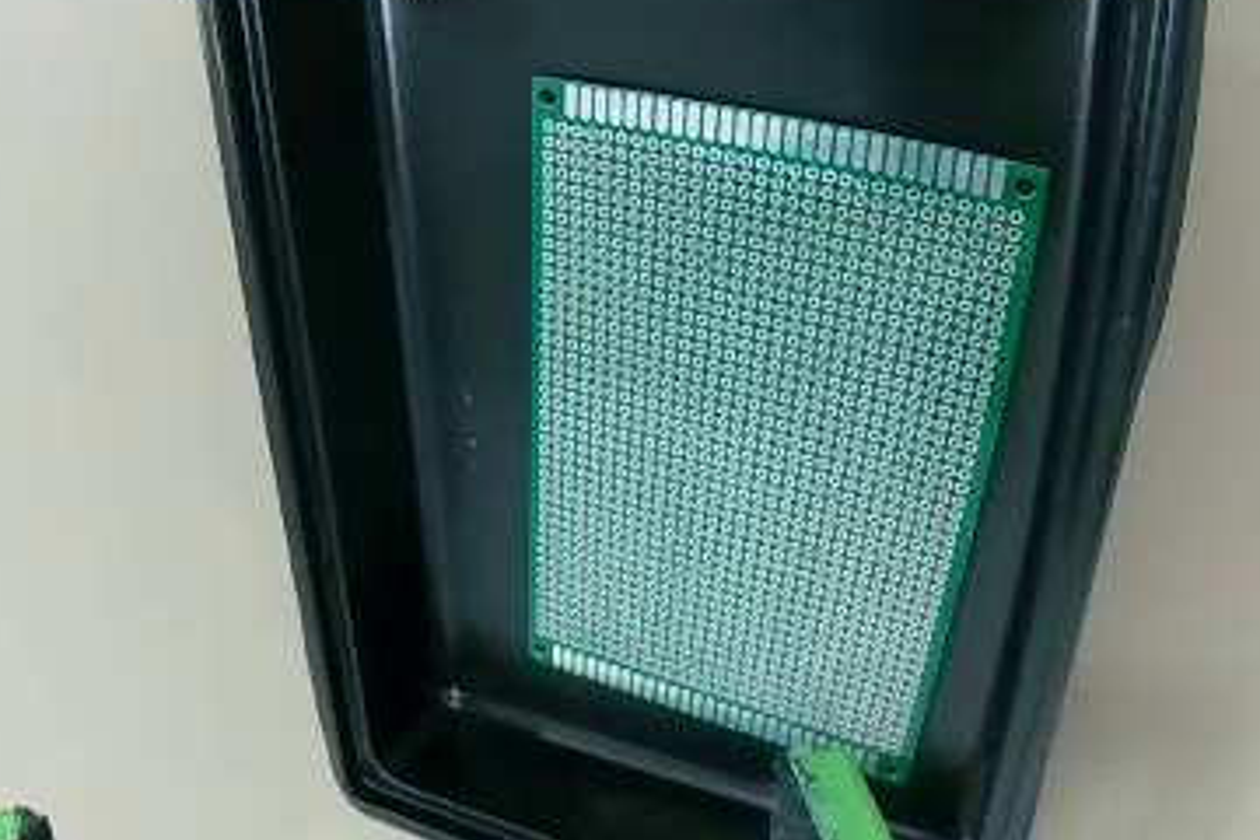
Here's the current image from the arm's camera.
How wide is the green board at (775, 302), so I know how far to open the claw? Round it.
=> Approximately 8 centimeters.
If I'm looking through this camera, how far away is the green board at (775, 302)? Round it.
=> I'd estimate 19 centimeters.
